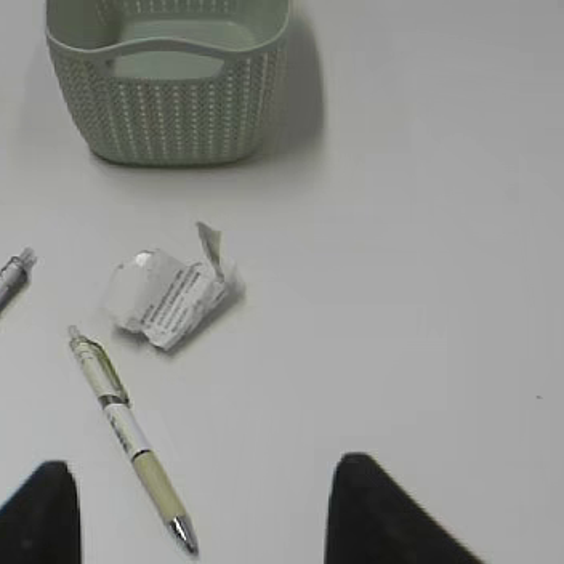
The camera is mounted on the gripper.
Query: Along the viewing direction, how far away is the basket @ x=178, y=112? Report lengths in mm. Roughly is fine.
Result: Approx. 477 mm.
Query: Work out how far left or right the crumpled waste paper @ x=172, y=298 is from the claw. Report lengths in mm. Roughly is fine.
Result: Left by 14 mm.
Query: Along the direction of approach, how far does the crumpled waste paper @ x=172, y=298 lie ahead of the tips? Report lengths in mm. Roughly is fine.
Result: Approx. 301 mm.
Query: Move the end effector until it points at the basket @ x=178, y=112 — how far in each direction, sideways and vertical? Report lengths in mm. Roughly is fine.
Result: Left by 10 mm, up by 9 mm.
